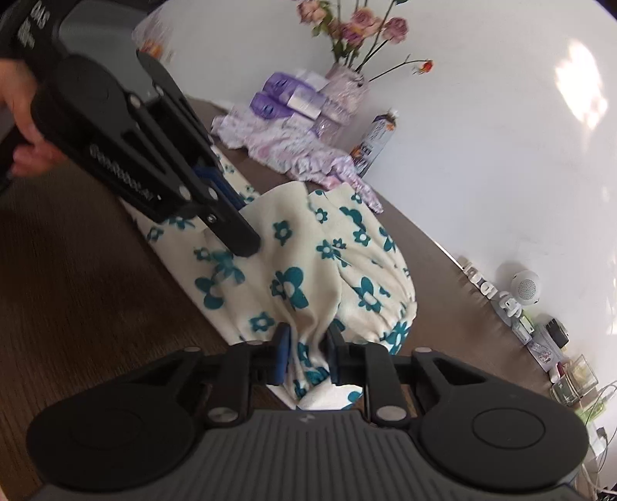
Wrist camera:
Depth to the spot at pixel (528, 215), please. I need it in mm. About 540 mm.
What's the distance to the spot at pixel (376, 293) from the camera position? I need it in mm. About 187 mm.
whether the spot at pixel (419, 293) is farther from the viewer than the spot at pixel (158, 155) Yep.
am i right that the spot at pixel (263, 62) is further from camera than the spot at pixel (365, 134) Yep.
Tell me the distance from the viewpoint to the spot at pixel (232, 89). I need it in mm. About 986 mm.
How far off is the spot at pixel (365, 134) from the spot at pixel (419, 293)? I need it in mm. About 473 mm.
